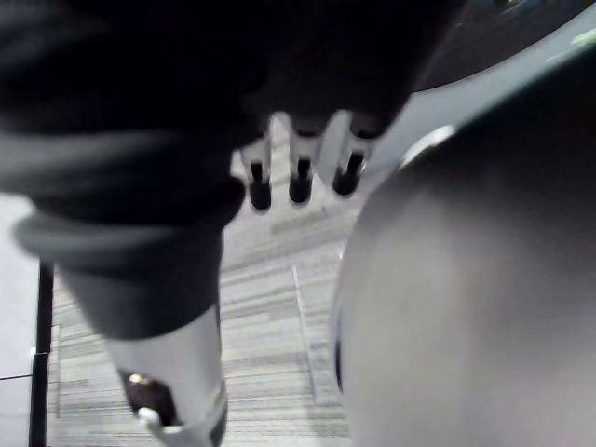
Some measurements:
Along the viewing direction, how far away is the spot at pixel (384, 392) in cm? The spot at pixel (384, 392) is at a depth of 17.9 centimeters.
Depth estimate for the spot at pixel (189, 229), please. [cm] The spot at pixel (189, 229) sits 4.9 centimeters from the camera.
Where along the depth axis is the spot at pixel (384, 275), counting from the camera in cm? The camera depth at the spot at pixel (384, 275) is 19.4 centimeters.
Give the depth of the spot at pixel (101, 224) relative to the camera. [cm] The spot at pixel (101, 224) has a depth from the camera of 4.6 centimeters.
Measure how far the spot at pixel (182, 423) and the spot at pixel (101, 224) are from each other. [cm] Between the spot at pixel (182, 423) and the spot at pixel (101, 224), the distance is 5.7 centimeters.
